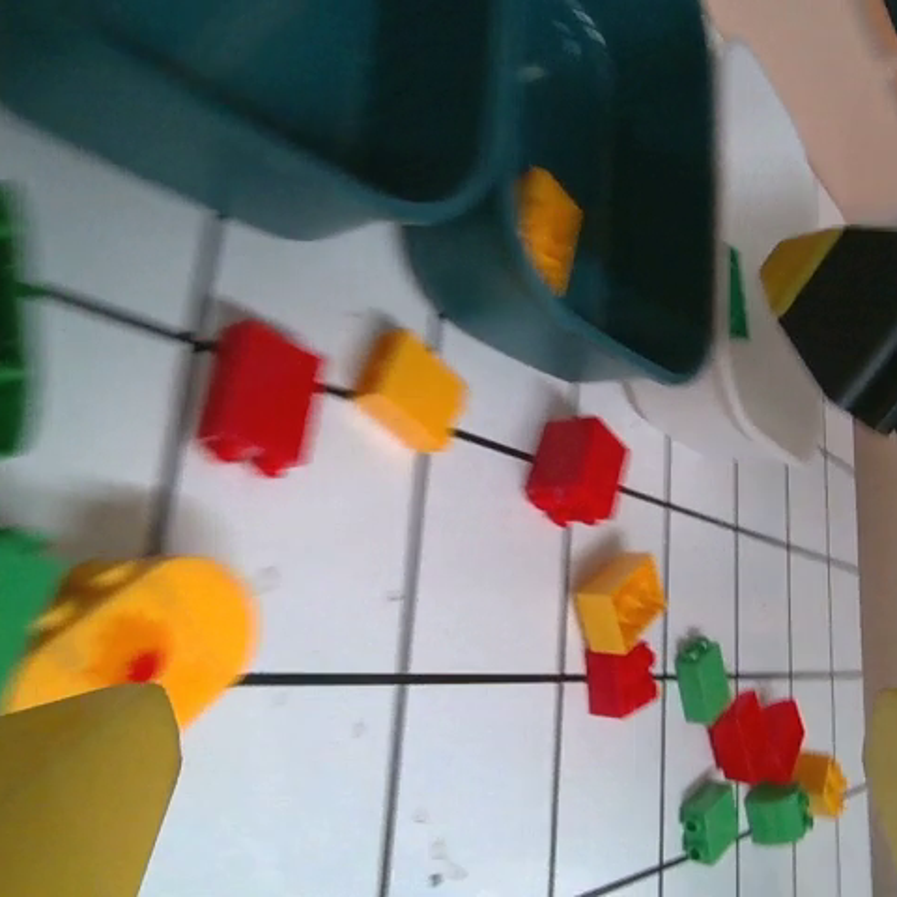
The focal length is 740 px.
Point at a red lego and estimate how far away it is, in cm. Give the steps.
Location: (258, 410)
Endpoints: (247, 461), (278, 332)
Apparent size = sqrt((278 - 247)^2 + (461 - 332)^2) = 133 px
Physical size: about 4.2 cm
Depth = focal length * physical size / apparent size = 740 * 4.2 / 133 = 23.4 cm
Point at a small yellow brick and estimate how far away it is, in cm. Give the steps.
Location: (408, 391)
Endpoints: (371, 359), (453, 423)
Apparent size = sqrt((453 - 371)^2 + (423 - 359)^2) = 104 px
Physical size: about 4.0 cm
Depth = focal length * physical size / apparent size = 740 * 4.0 / 104 = 28.5 cm
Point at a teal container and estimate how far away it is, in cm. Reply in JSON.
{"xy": [615, 73], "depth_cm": 42.7}
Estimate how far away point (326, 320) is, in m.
0.267
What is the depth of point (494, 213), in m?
0.252
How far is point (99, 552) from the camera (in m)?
0.201
